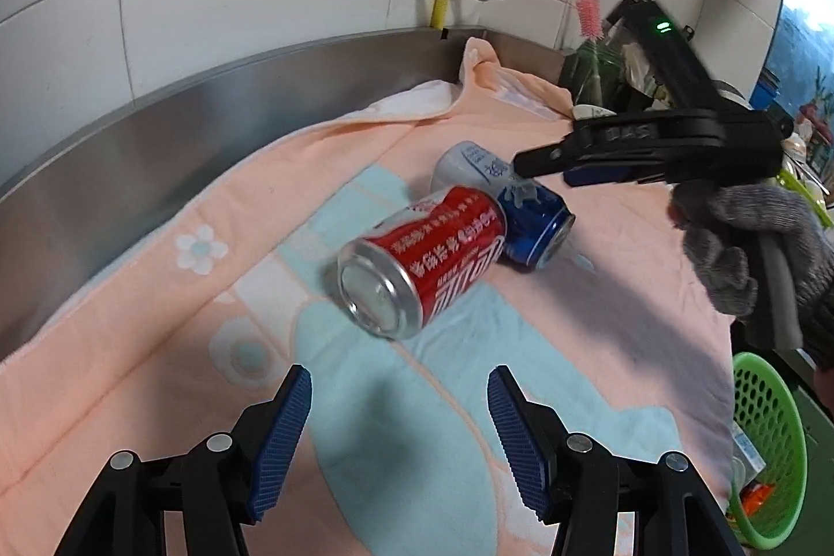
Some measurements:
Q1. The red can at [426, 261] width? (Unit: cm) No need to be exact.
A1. 6

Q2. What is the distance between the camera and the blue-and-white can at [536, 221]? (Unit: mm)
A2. 236

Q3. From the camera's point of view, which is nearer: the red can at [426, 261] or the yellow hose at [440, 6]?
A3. red can

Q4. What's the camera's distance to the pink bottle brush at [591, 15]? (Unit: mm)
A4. 449

